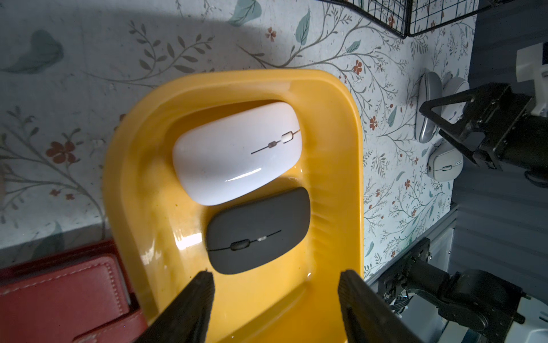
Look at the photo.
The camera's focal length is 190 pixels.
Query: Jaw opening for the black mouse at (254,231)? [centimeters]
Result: 5 cm.
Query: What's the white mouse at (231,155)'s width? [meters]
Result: 0.05 m.
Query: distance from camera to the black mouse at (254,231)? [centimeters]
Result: 16 cm.
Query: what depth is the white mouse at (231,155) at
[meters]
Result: 0.14 m.
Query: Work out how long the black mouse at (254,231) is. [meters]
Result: 0.10 m.
